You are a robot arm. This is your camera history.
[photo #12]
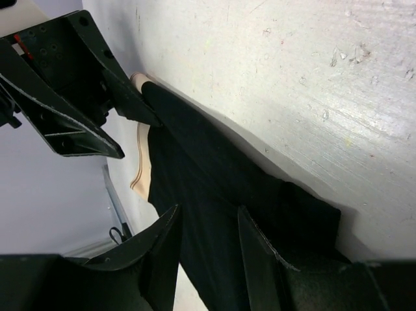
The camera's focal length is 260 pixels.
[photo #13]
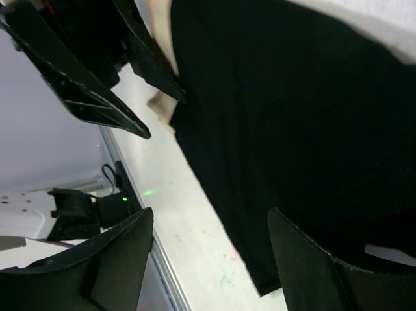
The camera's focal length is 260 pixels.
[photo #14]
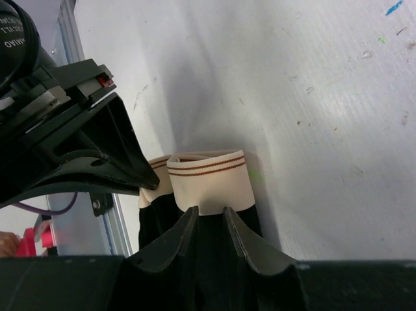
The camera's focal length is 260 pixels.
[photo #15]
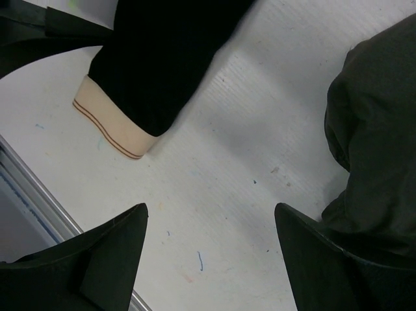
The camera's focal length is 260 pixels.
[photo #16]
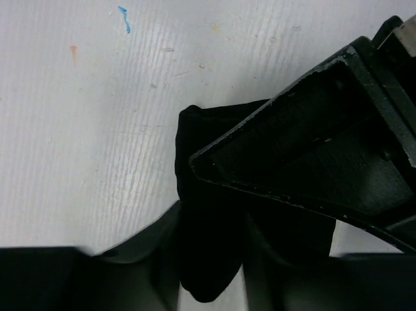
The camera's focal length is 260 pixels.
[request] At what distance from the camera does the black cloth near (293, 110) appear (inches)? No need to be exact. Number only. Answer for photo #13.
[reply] 6
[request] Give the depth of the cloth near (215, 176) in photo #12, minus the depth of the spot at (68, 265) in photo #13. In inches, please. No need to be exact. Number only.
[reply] 4
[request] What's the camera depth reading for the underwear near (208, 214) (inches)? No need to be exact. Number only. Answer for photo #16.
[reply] 5
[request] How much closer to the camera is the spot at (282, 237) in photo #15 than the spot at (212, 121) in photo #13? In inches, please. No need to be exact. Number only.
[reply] 3
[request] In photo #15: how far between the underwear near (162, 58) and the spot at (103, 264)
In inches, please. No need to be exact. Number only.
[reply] 6
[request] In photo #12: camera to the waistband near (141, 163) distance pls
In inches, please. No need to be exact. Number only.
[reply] 12
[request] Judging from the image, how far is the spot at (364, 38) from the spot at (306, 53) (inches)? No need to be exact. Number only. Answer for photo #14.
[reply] 1
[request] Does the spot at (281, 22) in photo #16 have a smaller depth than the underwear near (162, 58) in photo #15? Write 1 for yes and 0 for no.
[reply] 1
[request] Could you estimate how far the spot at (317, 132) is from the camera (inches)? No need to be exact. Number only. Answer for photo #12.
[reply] 4
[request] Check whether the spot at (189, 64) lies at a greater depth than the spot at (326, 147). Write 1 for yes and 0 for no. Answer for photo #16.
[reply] 1
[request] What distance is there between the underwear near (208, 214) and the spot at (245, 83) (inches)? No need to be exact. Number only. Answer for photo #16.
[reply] 3
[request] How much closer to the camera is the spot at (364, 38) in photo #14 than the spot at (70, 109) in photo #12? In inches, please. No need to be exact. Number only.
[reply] 3
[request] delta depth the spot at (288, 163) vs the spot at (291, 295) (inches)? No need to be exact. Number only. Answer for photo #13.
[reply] 2
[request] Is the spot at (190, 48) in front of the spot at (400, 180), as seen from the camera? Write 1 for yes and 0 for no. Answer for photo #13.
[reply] 0
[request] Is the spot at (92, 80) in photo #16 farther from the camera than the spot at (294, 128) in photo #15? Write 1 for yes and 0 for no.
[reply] 0
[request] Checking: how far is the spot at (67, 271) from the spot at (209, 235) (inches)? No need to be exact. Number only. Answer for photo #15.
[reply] 8
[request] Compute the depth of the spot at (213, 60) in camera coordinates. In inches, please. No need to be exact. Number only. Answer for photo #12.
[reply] 6
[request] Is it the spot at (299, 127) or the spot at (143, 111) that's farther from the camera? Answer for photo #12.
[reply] spot at (143, 111)
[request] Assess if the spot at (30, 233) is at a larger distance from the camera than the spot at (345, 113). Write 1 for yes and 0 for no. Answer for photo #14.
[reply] 1
